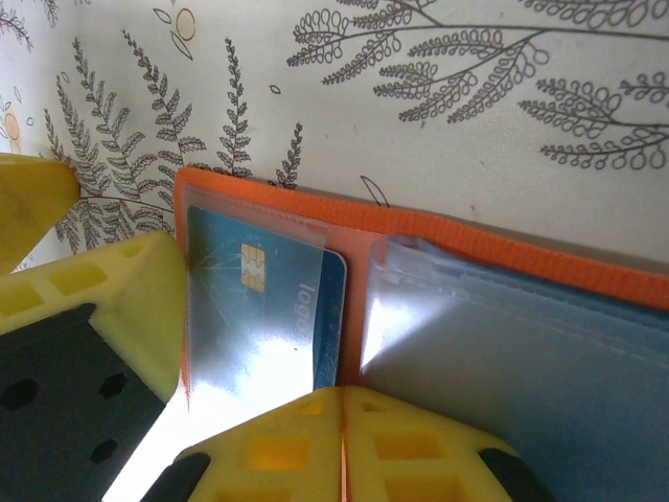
Prompt: Based on this photo, what's the distance between the spot at pixel column 63, row 143 and the blue credit card near column 273, row 304 (millimetres)? Leave out the unit.
Response: 115

Prompt: What is the true 3D distance from the spot at pixel column 574, row 197 to the spot at pixel column 59, row 92 (millimetres)? Leave out the unit.
Response: 167

Prompt: Depth to the blue credit card near column 273, row 304, please. I need it in millimetres. Leave out the unit.
Response: 101

Prompt: Is the spot at pixel column 639, row 211 farther from the camera than the spot at pixel column 59, row 92?
Response: No.

Prompt: Estimate the distance between the camera and the spot at pixel column 63, row 143. I need it in millimetres. Leave out the unit.
Response: 153

Prompt: How far into the scene is the spot at pixel column 177, row 254, counting from the camera (millimetres)? Leave out the unit.
Response: 112

Prompt: i need the depth for the spot at pixel column 112, row 36
I need it in millimetres. Leave out the unit.
Response: 120

